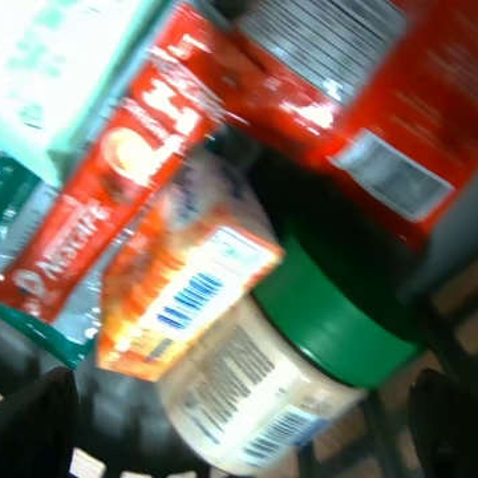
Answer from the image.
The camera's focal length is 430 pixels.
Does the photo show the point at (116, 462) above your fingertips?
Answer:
no
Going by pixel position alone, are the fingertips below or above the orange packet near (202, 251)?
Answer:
below
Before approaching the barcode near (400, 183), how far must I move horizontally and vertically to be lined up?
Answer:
right: 58 millimeters, up: 22 millimeters
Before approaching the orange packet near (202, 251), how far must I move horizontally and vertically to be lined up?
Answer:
left: 10 millimeters, up: 11 millimeters
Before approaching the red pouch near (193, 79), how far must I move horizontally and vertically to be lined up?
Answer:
left: 14 millimeters, up: 57 millimeters
